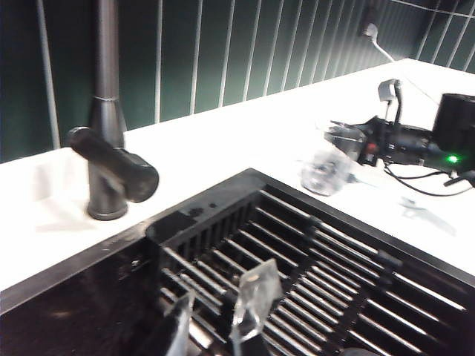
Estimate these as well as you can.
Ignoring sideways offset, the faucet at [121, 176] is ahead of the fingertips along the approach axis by 21.1 centimetres.
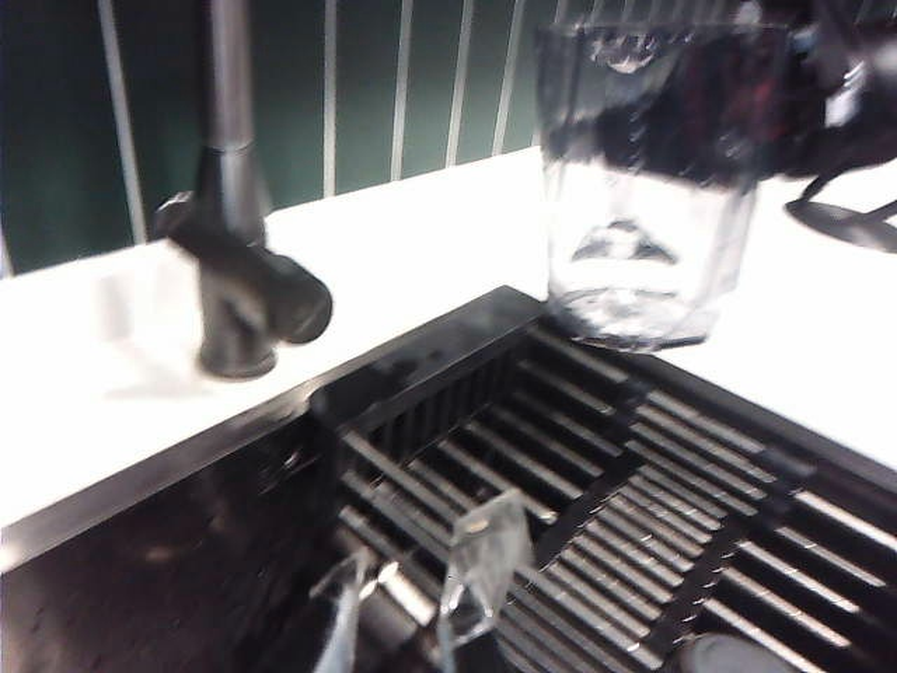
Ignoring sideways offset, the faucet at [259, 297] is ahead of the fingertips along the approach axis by 21.3 centimetres.
